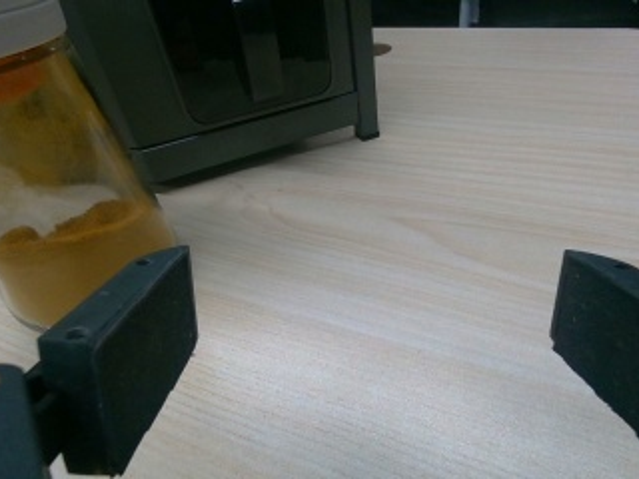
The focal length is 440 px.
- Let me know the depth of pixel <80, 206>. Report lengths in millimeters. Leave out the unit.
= 145
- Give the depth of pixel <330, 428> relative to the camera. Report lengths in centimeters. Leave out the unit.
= 12.8
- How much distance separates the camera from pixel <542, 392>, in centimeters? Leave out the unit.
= 12.8
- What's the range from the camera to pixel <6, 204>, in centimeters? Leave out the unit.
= 13.6
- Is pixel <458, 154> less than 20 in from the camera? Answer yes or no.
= Yes.
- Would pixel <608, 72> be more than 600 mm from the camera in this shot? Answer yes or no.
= No.
